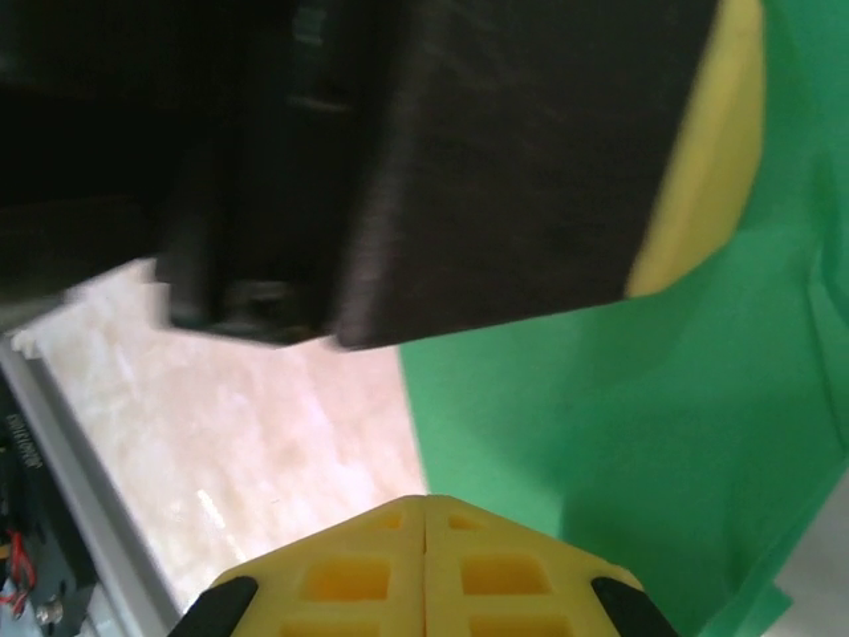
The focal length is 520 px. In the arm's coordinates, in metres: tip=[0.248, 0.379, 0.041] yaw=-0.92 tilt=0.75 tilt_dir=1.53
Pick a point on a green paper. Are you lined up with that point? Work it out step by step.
Green paper: pixel (661, 431)
Going straight down, the gripper lands at: (507, 479)
Error right in the image: about 0.033 m
Error up in the image: about 0.015 m
Image right, in the arm's axes = (cos(yaw), sin(yaw)) = (cos(-0.92), sin(-0.92)) = (0.606, -0.796)
Image up, in the arm's axes = (-sin(yaw), cos(yaw)) = (0.796, 0.606)
Move = error right * image right + error up * image up = 0.033 * (0.606, -0.796) + 0.015 * (0.796, 0.606) = (0.032, -0.017) m
Target = tip + move = (0.248, 0.379) + (0.032, -0.017) = (0.280, 0.362) m
Length of the move = sqrt(0.032^2 + (-0.017)^2) = 0.036 m
Lined up (within 0.02 m)? 0.036 >= 0.02, so no
